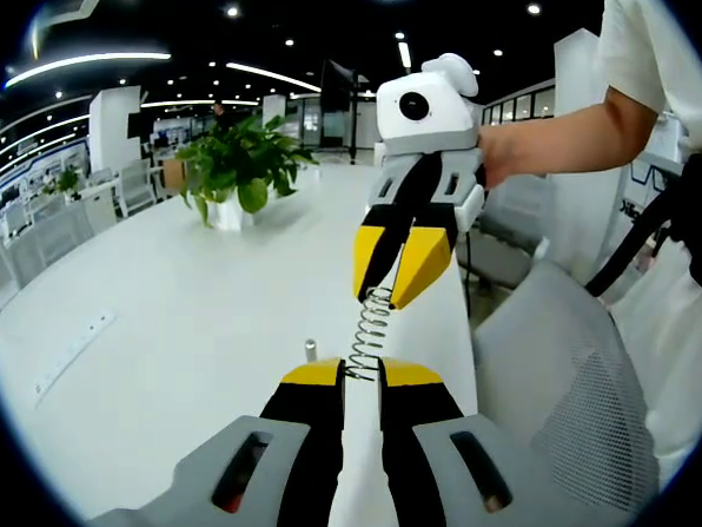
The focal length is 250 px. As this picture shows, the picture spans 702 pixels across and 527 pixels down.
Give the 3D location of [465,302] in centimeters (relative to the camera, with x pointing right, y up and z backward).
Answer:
(20.3, -7.1, -40.7)

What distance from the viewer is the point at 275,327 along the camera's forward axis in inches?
13.38

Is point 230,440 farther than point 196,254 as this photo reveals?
No

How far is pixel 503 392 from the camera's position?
0.756ft

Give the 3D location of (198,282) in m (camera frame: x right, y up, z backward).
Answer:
(-0.291, -0.039, -0.412)

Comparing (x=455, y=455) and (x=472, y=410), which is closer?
(x=455, y=455)

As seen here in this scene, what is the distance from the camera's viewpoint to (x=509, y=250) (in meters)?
1.327

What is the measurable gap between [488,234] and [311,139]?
16.682 ft

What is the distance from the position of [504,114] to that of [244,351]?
6.206 meters

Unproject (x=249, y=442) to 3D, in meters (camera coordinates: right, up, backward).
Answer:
(-0.028, -0.050, -0.052)

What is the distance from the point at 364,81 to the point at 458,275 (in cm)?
600.4

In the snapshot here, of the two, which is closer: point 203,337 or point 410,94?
point 410,94

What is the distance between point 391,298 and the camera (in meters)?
0.126

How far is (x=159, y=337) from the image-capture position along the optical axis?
28.3 cm

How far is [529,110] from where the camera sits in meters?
3.017

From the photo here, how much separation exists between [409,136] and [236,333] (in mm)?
323

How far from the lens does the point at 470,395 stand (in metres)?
0.246

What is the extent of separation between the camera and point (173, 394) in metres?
0.214

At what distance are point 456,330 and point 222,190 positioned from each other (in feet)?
1.846

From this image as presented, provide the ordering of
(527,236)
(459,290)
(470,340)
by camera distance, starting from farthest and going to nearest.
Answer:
1. (527,236)
2. (459,290)
3. (470,340)

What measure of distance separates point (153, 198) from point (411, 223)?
3304 millimetres

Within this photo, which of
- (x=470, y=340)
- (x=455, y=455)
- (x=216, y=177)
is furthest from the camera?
(x=216, y=177)

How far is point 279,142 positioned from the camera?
0.544 m
